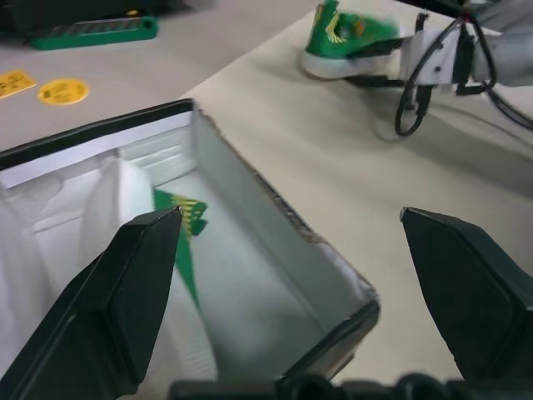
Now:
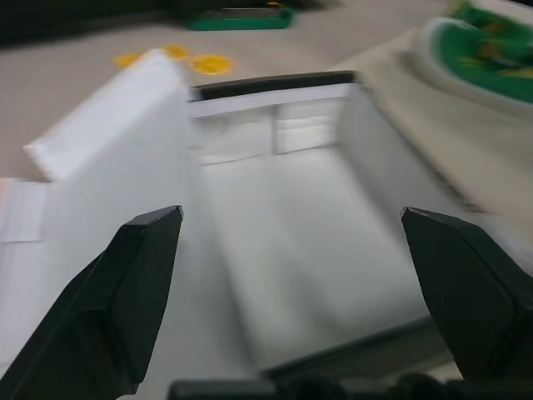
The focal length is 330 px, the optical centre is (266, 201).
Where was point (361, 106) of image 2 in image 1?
[208, 133]
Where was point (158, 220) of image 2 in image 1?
on the gripper
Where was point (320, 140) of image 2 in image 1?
[182, 168]
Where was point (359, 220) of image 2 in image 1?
[225, 251]
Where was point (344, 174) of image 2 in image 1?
[210, 201]
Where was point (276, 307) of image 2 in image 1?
hidden
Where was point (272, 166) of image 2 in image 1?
hidden
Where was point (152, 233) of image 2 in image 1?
on the gripper
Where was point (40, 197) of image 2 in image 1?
out of view
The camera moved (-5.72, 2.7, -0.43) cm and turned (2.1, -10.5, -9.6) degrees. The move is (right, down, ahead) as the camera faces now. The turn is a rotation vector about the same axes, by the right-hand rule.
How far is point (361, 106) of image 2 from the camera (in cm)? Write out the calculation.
In image 1: (208, 133)
Lens distortion: small
Corrected for the turn = (208, 133) rotated by (-2.1, 10.5, 9.6) degrees = (280, 143)
Shift in x = 280 - 361 = -81 px
Pixels from centre = 280 - 266 = 14 px
Depth = (focal length * move right - pixels from centre * move ahead) / shift = (330 * (-5.72) - 14 * (-0.43)) / (-81) = (-1887.6 - (-6.02)) / (-81) = -1881.58 / (-81) = 23.2 cm
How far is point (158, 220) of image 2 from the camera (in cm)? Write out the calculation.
In image 1: it moves with the camera, so can't triangulate
Estimated depth: about 8.5 cm
